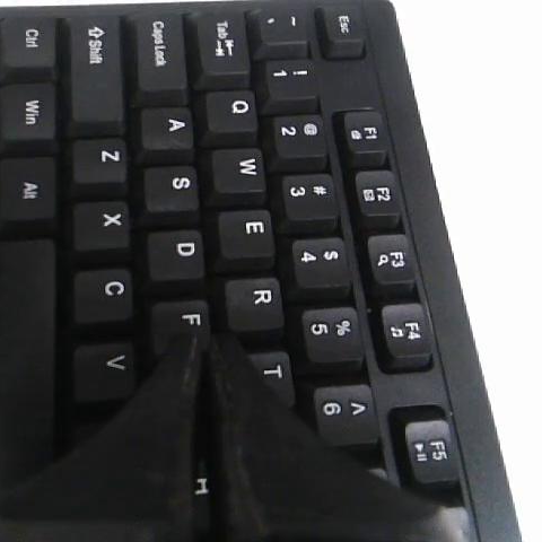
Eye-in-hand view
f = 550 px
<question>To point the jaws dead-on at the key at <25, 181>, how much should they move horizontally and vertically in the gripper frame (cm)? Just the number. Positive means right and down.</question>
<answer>[-4.7, -3.8]</answer>
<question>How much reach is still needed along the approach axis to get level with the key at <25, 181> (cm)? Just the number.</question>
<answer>4.7</answer>
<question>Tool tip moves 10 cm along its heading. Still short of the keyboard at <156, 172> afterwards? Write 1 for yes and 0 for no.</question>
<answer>0</answer>
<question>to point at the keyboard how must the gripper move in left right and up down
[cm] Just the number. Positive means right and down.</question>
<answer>[-1.2, -4.0]</answer>
